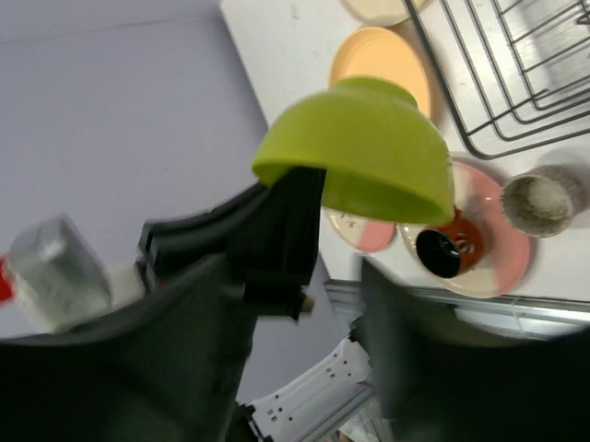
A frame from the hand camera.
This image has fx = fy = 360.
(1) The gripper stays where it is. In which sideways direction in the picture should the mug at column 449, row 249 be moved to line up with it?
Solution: left
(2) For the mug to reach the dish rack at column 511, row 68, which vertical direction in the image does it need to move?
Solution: up
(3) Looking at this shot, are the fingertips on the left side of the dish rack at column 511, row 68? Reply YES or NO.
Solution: YES
